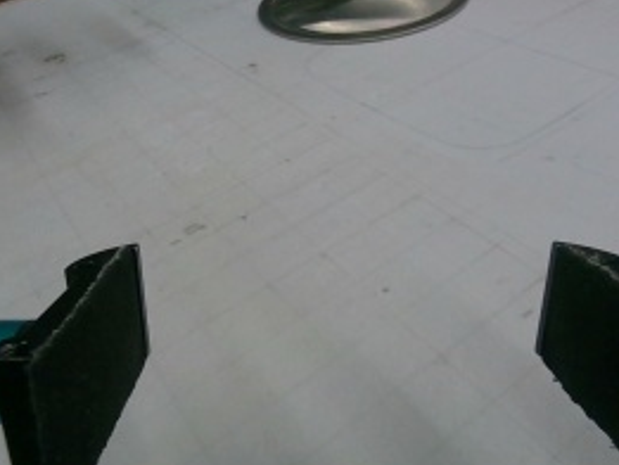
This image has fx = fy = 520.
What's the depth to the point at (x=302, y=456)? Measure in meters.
0.136 m.
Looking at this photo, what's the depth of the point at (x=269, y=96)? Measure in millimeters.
282 mm.
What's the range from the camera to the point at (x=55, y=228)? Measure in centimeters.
21.7 cm.
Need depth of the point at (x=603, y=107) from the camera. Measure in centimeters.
24.2 cm.
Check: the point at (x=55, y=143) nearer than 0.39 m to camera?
Yes.
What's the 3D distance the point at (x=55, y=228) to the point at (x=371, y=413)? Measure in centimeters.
15.6 cm.
